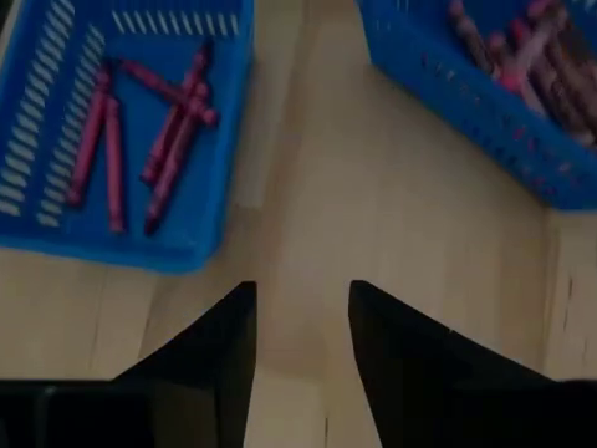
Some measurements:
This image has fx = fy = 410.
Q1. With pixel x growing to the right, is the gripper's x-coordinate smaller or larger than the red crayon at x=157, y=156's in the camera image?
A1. larger

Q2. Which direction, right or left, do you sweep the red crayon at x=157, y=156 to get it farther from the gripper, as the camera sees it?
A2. left

